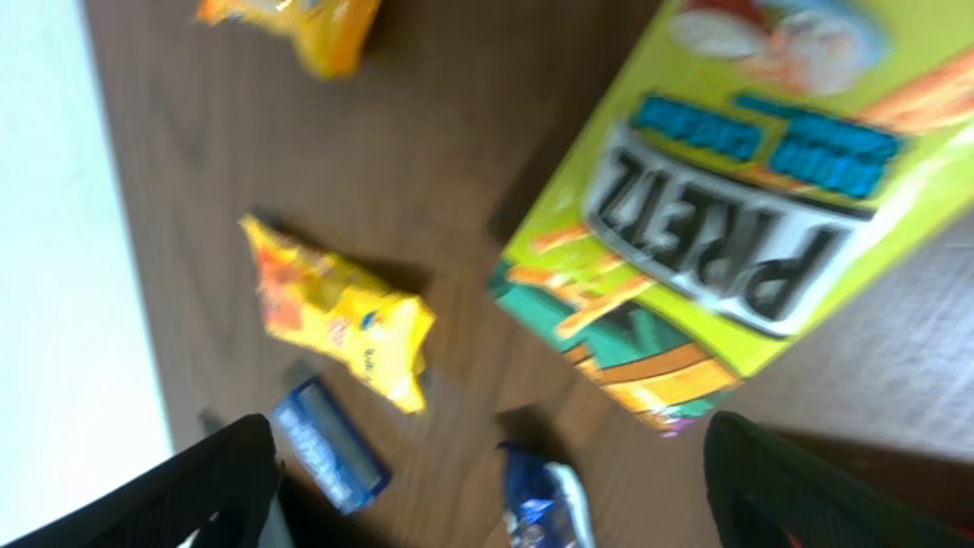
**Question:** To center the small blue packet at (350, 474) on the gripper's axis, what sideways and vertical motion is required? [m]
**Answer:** left: 0.076 m and down: 0.149 m

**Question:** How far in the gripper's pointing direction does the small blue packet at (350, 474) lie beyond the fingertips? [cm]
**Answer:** 13.4 cm

